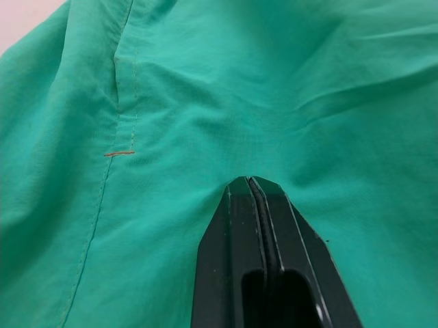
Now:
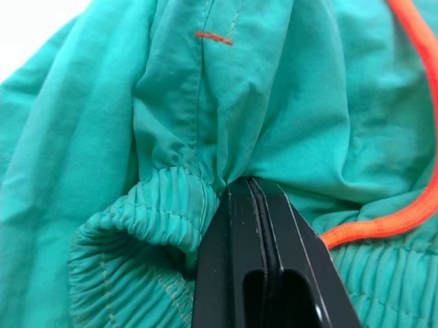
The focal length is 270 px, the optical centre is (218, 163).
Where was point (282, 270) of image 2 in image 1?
on the gripper
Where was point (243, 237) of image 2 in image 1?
on the gripper
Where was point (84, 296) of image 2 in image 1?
out of view
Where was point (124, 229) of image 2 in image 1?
out of view
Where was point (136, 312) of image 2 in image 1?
out of view
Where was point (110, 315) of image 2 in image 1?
out of view
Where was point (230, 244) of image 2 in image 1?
on the gripper
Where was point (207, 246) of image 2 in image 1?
on the gripper
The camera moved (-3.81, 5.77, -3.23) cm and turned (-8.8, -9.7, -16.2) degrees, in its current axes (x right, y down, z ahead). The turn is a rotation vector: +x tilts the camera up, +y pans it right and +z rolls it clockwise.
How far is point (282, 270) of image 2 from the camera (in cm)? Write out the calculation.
In image 1: it moves with the camera, so can't triangulate
Estimated depth ≈ 5.6 cm
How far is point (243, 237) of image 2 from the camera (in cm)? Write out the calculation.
In image 1: it moves with the camera, so can't triangulate
Estimated depth ≈ 6.2 cm
